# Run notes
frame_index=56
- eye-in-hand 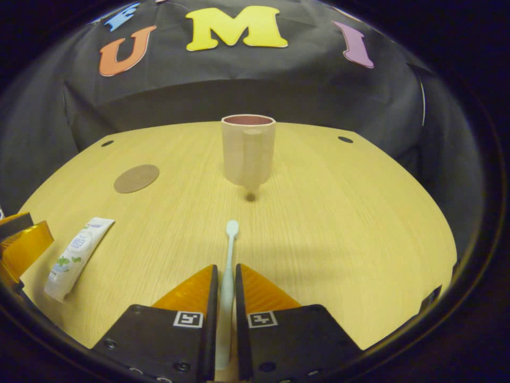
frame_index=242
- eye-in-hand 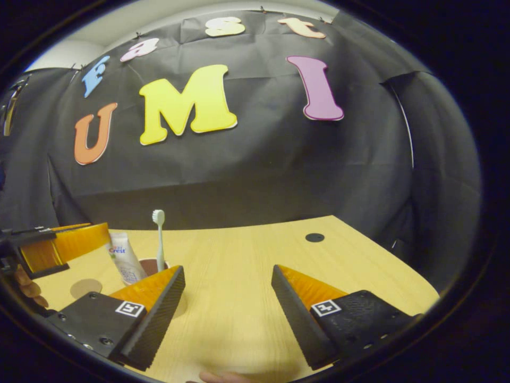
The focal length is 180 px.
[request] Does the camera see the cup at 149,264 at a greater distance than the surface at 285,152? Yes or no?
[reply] No.
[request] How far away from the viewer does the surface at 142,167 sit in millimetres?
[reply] 480 mm.
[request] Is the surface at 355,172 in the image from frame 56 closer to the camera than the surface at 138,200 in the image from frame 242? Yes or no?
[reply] Yes.
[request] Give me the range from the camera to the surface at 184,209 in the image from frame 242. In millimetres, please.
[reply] 514 mm.
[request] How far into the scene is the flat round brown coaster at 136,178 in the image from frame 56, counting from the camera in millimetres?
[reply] 271 mm.
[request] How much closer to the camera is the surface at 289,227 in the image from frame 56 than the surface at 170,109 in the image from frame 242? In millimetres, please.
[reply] 260 mm.
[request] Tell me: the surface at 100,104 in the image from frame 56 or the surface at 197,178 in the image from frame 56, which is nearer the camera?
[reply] The surface at 197,178 in the image from frame 56.
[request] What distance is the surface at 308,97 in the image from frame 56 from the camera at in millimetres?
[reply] 530 mm.
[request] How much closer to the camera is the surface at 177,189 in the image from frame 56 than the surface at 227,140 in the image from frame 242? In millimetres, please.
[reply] 236 mm.
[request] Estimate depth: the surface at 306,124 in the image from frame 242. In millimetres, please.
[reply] 493 mm.
